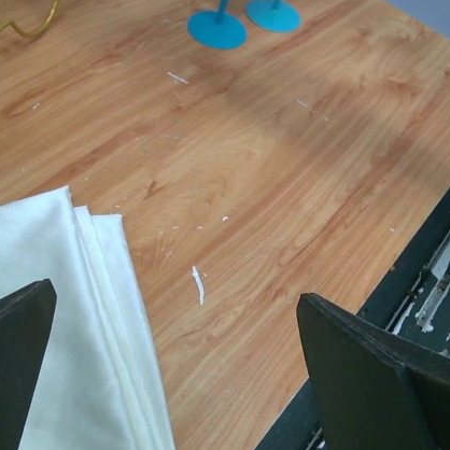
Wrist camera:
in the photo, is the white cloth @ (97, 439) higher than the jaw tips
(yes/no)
No
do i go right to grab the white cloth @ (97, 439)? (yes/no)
No
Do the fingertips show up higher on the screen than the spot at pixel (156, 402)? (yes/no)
Yes
